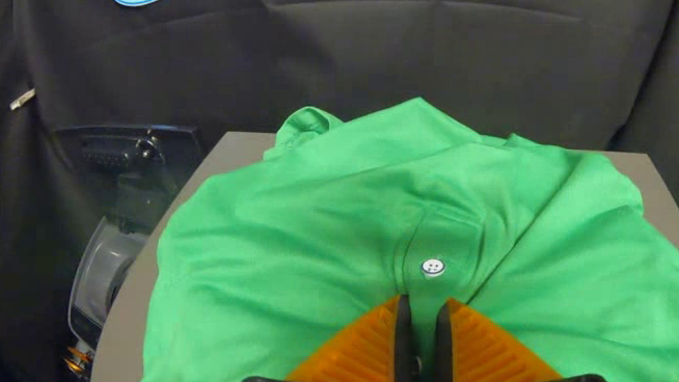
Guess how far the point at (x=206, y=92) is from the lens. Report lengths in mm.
729 millimeters.
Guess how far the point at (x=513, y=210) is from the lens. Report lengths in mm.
162 millimeters.
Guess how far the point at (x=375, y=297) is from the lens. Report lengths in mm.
148 millimeters.
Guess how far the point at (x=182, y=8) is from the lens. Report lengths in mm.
576 millimeters.
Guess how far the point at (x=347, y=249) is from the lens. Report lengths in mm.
166 millimeters.
